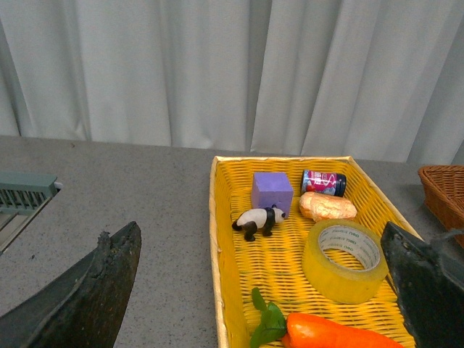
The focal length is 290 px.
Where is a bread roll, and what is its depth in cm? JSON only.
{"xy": [317, 206], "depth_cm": 47.5}
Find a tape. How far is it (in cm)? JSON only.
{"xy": [342, 284], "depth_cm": 36.2}
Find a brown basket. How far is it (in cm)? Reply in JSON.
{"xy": [442, 180], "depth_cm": 58.0}
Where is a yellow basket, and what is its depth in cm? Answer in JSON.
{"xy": [266, 264], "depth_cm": 43.1}
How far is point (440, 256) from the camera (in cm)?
8.0
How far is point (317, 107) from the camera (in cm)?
64.8
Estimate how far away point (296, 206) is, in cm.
54.6
